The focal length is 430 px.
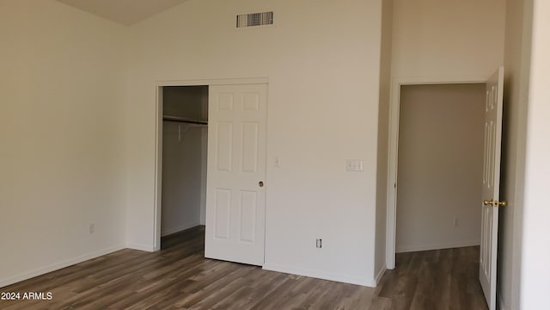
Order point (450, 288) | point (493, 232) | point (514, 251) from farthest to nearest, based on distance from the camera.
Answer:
point (450, 288), point (493, 232), point (514, 251)

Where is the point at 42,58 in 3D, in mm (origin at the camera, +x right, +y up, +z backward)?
(-2350, 968, -4309)

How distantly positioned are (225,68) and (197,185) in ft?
8.53

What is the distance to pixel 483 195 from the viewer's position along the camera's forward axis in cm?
436

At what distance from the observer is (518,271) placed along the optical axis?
2.80m

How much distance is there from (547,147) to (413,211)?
11.0ft

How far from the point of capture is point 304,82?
178 inches

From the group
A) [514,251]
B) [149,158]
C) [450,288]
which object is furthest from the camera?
[149,158]

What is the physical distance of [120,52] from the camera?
17.4 feet

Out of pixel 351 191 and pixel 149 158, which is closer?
pixel 351 191

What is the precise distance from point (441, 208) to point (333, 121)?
253 cm

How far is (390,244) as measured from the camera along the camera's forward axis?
4.95 m

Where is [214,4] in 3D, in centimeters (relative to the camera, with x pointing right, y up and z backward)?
(-70, 174, -494)

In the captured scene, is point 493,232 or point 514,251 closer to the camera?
point 514,251

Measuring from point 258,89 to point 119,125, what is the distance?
1.86 meters

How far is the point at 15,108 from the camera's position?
4.07 meters

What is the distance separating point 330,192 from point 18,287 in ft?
10.3

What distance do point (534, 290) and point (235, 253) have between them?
3.12m

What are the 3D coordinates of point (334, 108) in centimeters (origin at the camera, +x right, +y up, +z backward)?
(61, 48, -438)

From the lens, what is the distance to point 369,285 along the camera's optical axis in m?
4.27

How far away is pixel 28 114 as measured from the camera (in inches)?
165

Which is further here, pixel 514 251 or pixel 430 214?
pixel 430 214

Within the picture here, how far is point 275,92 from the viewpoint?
15.3 feet
